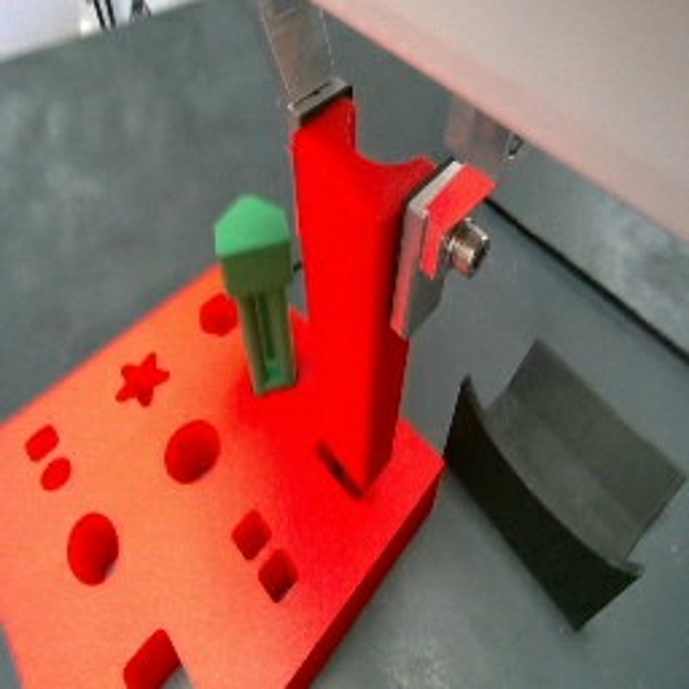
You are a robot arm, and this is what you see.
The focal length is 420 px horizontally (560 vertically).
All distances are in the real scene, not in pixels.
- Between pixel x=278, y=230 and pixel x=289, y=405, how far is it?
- Approx. 0.102 metres
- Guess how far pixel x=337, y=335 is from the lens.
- Approx. 0.166 metres
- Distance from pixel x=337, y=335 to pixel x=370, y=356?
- Approx. 0.017 metres
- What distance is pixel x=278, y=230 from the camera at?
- Approx. 0.231 metres
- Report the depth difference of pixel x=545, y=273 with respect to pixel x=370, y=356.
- Approx. 0.281 metres
